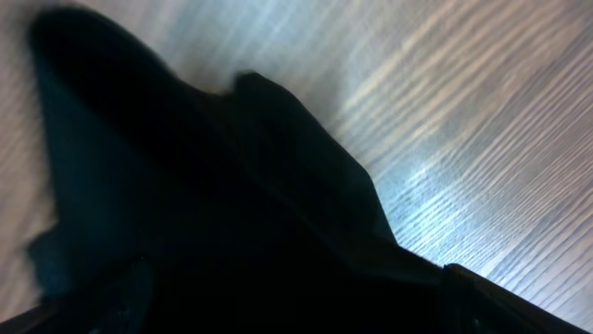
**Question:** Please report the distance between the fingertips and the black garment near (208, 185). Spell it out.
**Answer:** eleven centimetres

